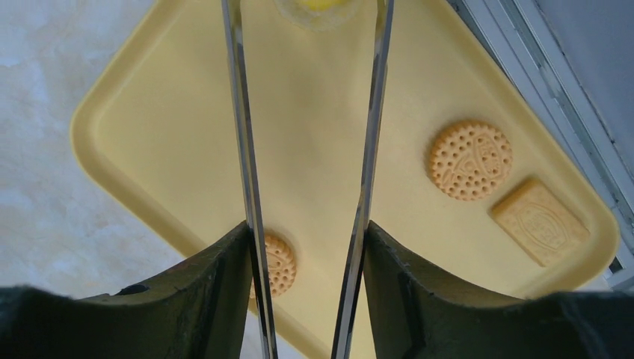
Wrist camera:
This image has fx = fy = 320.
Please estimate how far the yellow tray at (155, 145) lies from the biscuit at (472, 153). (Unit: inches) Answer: Roughly 7.8 in.
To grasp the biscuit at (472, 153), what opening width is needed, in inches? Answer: Roughly 1.9 in.
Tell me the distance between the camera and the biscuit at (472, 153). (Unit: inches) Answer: Roughly 7.5 in.
